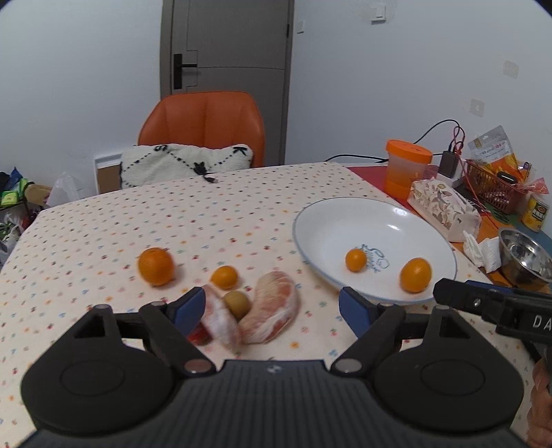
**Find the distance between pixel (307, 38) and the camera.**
Approximately 50.7 in.

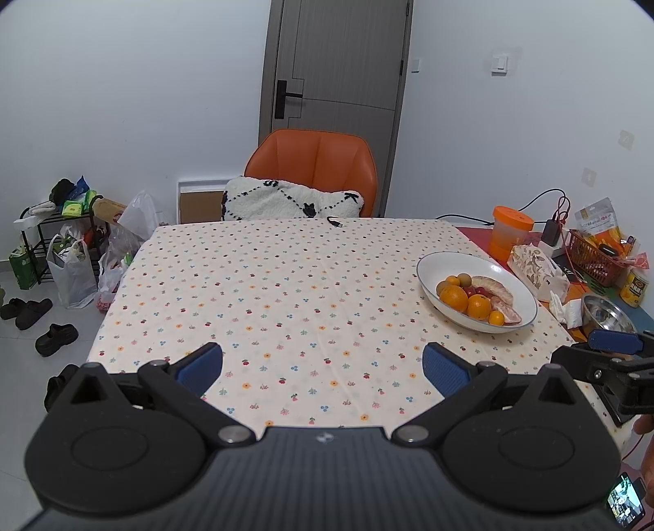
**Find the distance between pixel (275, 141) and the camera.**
Approximately 40.9 in.

